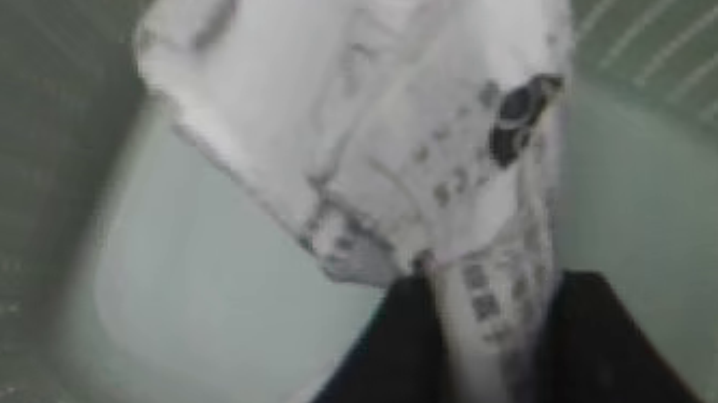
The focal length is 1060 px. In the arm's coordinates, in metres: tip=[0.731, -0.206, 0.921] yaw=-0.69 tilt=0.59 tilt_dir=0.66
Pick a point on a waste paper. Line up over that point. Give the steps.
Waste paper: at (356, 29)
Where the gripper would land: (501, 364)
Offset right in the image ≈ -0.017 m
Offset up in the image ≈ 0.034 m
Image right, in the arm's axes = (cos(yaw), sin(yaw)) = (cos(-0.69), sin(-0.69)) = (0.771, -0.637)
Image up, in the arm's axes = (-sin(yaw), cos(yaw)) = (0.637, 0.771)
Move = offset right × image right + offset up × image up = -0.017 × (0.771, -0.637) + 0.034 × (0.637, 0.771) = (0.009, 0.037) m
New position = tip + move = (0.731, -0.206) + (0.009, 0.037) = (0.740, -0.169) m
Distance to move = √(0.009² + 0.037²) = 0.038 m
Lined up already (within 0.02 m)? 0.038 ≥ 0.02, so no
